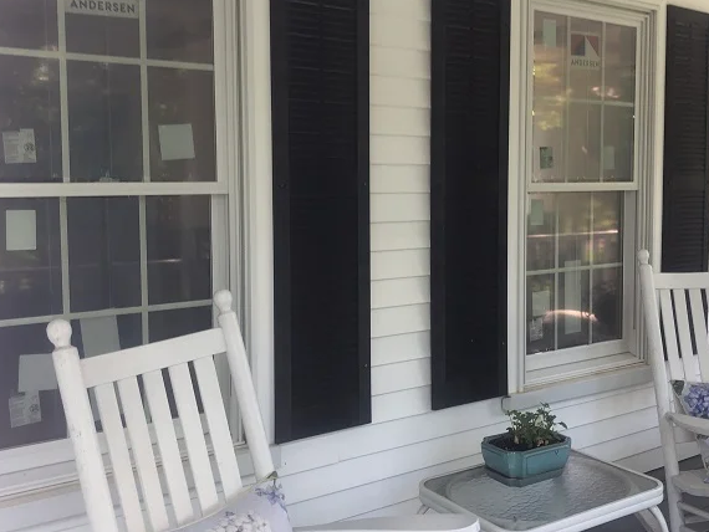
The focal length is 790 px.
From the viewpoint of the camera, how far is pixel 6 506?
2213mm

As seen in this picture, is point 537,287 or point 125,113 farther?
point 537,287

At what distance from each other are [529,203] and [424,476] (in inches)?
48.7

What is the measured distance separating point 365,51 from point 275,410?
4.13 ft

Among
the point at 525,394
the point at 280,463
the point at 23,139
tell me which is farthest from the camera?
the point at 525,394

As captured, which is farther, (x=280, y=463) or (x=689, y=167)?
(x=689, y=167)

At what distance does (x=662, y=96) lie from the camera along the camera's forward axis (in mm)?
3662

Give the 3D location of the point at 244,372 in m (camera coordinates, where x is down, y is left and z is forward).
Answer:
(0.28, 0.29, 2.10)

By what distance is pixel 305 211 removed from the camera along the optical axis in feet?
8.72

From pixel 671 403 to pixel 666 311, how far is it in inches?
15.2

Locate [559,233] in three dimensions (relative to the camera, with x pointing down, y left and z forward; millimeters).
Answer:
(-149, -927, 3542)

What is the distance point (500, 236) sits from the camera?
3.13 m

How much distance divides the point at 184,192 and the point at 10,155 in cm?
50

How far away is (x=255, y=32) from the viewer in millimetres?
2521

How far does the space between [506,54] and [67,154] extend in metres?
1.69

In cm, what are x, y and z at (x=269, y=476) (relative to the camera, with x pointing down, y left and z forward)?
(54, 22, 205)

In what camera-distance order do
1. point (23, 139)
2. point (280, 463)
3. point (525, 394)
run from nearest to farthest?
point (23, 139) → point (280, 463) → point (525, 394)

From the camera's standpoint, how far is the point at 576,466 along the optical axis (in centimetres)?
265

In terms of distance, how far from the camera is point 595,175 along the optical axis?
3593mm

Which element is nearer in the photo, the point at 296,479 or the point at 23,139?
the point at 23,139

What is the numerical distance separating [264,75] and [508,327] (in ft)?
4.67

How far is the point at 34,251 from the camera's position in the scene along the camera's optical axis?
2310 millimetres

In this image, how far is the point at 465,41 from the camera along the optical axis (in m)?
2.99
